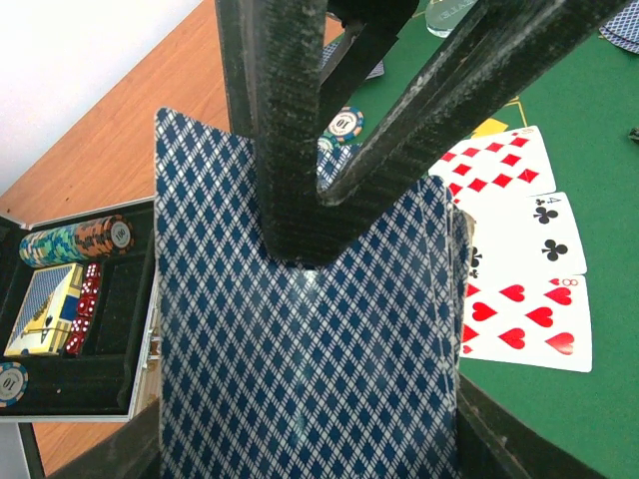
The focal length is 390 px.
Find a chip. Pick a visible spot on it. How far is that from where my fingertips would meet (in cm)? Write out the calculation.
Where the fingertips would meet: pixel (321, 383), depth ≈ 9.5 cm
Chip: pixel (346, 125), depth ≈ 36.8 cm
Forward = object depth − fingertip depth = 36.8 − 9.5 = 27.3 cm
Right of the fingertips ≈ 2.8 cm
Down from the fingertips ≈ -14.4 cm
Straight-line distance = √(forward² + right² + down²) = √(27.3² + 2.8² + (-14.4)²) = 31.0 cm
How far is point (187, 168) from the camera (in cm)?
6.6
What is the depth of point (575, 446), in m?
0.22
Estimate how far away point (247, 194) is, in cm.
7.1
